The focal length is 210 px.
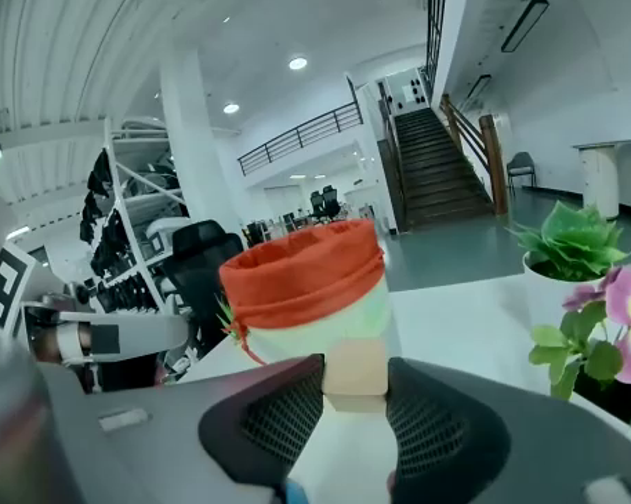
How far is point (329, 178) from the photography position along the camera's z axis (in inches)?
223.04

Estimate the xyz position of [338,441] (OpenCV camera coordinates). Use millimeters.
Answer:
(15, 195, 171)

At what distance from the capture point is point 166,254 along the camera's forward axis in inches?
51.03

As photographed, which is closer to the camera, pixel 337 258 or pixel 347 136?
pixel 337 258

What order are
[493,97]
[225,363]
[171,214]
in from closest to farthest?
[225,363] → [171,214] → [493,97]

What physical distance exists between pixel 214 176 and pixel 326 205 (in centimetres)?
376.3

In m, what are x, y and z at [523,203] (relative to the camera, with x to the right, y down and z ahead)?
(2.903, -0.726, 2.011)

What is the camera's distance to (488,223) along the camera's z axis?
194.2 centimetres

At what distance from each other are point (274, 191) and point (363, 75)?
4.13 metres

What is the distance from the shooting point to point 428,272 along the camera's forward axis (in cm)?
153.4

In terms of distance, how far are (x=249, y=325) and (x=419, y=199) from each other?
320.9 cm

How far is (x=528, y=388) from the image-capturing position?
116mm

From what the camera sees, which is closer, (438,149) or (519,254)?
(519,254)

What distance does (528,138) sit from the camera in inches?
76.96

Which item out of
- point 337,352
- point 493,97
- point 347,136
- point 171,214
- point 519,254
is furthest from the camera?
point 347,136

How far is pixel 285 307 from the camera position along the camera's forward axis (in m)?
0.17

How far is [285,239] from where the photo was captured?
1.051 feet

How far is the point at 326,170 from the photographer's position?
5626 mm

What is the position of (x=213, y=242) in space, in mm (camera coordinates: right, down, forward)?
(-667, -63, 1344)

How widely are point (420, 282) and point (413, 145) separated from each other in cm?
336.3

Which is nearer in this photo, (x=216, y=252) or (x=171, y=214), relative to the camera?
(x=216, y=252)

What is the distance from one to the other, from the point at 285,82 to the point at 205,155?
5010mm

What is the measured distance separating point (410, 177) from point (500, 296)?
11.273 ft
